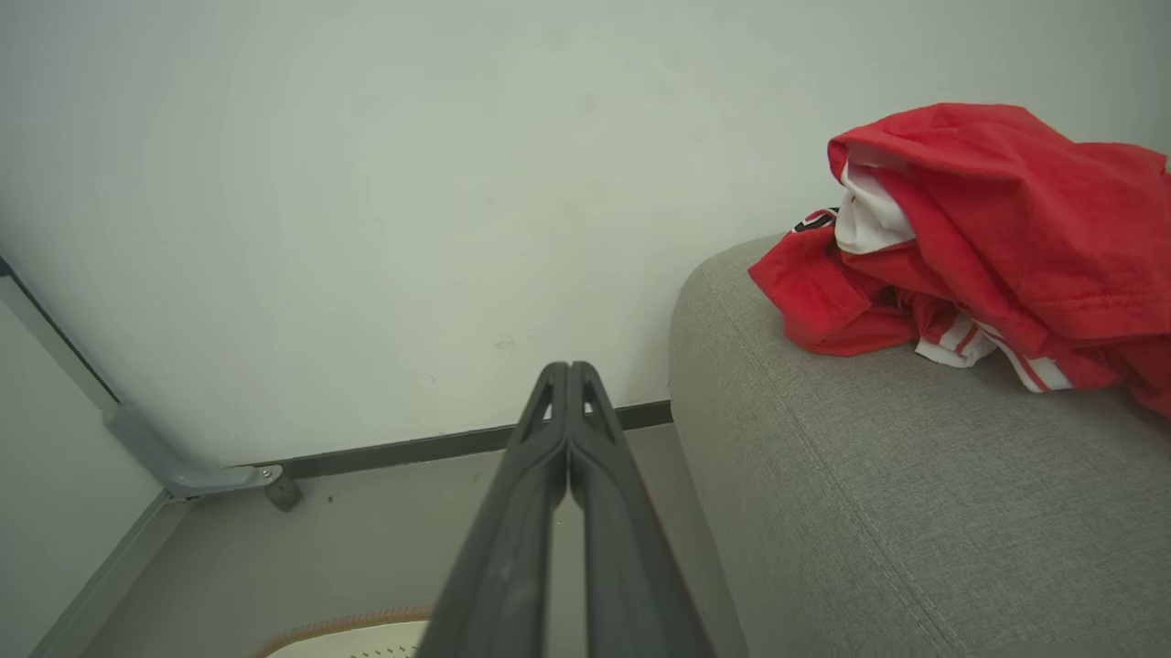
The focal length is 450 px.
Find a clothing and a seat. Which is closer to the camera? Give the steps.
Clothing: at (988, 238), depth ≈ 19.9 cm
Seat: at (869, 494), depth ≈ 24.0 cm
Comparison: 19.9 < 24.0
Closer to the camera: clothing
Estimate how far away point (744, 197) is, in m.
0.544
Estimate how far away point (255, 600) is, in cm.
62.0
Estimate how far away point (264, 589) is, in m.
0.634
